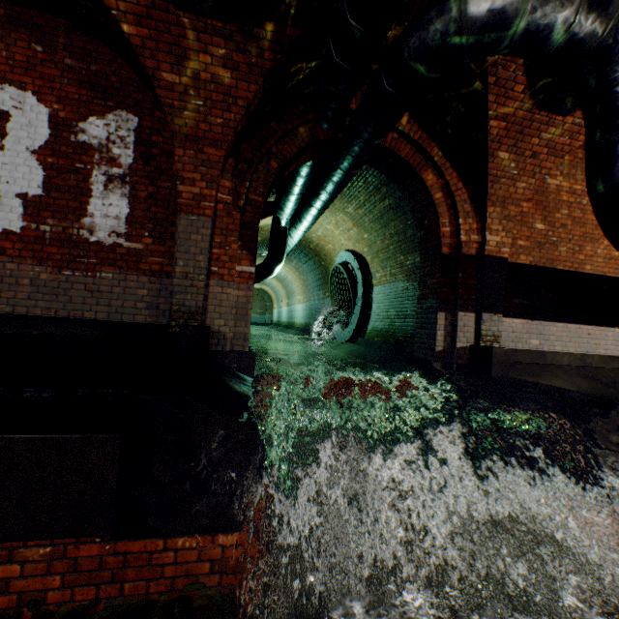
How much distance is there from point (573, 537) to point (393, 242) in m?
6.68

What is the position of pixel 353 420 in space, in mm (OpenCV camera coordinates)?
(539, 1356, 3789)

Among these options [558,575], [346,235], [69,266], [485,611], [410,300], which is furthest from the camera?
[346,235]

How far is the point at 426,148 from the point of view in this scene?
5.27 metres

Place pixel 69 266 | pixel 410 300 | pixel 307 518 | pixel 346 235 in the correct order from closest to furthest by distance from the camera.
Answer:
pixel 307 518
pixel 69 266
pixel 410 300
pixel 346 235

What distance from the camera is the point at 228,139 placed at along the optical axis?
4289 millimetres

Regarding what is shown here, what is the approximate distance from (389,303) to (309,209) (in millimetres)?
3363

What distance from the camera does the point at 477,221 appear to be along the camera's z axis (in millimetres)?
5434

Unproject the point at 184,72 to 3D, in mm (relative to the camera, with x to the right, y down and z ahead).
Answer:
(-1572, -2980, 3885)

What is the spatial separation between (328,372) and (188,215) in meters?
4.33

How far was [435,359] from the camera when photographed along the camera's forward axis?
17.7ft

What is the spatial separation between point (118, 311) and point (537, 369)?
22.2 feet

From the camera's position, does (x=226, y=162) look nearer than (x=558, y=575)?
No

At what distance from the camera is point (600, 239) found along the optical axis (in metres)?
6.24

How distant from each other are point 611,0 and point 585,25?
0.29 metres

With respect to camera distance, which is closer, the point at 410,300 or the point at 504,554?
the point at 504,554

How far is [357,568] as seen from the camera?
280 cm

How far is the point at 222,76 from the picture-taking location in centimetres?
396

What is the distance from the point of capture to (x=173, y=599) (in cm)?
226

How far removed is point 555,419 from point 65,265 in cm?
624

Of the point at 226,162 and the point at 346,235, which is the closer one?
the point at 226,162

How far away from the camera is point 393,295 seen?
8.48 metres

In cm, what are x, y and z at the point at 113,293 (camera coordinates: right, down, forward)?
(-269, -22, 426)
